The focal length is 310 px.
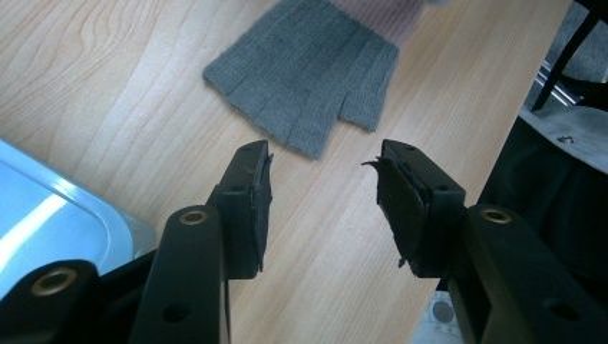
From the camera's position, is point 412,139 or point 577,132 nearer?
point 412,139

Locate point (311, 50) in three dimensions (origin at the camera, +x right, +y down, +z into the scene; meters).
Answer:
(0.005, -0.085, 0.217)

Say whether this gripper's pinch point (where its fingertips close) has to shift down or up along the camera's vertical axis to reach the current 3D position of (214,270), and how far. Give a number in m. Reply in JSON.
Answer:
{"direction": "down", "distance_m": 0.023}

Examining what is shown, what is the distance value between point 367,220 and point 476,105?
13.2 centimetres

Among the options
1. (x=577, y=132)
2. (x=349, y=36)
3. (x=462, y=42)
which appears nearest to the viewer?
(x=349, y=36)

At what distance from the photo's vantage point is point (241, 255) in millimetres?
83

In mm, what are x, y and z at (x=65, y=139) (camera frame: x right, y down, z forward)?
(-139, -19, 180)

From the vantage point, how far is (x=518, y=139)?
0.271 metres

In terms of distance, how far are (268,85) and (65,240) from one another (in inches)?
5.83

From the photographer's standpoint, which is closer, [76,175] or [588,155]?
[76,175]

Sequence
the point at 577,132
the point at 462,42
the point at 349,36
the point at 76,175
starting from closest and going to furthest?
the point at 76,175
the point at 349,36
the point at 462,42
the point at 577,132

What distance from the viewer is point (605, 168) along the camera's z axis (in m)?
0.260

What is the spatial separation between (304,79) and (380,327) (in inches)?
6.76

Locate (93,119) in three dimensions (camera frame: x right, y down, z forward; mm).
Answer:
(-126, -31, 185)

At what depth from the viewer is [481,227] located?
0.069 metres

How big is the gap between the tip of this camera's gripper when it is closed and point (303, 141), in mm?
99

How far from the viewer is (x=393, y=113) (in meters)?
0.228

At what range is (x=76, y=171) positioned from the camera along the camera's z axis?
17.8 cm

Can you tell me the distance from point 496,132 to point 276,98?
17.7 centimetres

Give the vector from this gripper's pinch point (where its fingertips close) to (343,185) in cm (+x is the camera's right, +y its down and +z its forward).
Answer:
(2.2, 1.4, 10.2)

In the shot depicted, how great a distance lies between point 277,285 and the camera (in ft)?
0.625

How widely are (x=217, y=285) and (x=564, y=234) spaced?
292 millimetres

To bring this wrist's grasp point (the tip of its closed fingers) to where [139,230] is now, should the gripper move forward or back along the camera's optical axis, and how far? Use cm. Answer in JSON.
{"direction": "forward", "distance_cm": 4.1}

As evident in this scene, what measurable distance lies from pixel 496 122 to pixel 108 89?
0.918 feet

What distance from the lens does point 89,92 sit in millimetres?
187

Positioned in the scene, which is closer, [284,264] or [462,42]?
[284,264]

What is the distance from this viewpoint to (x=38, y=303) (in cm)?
5.2
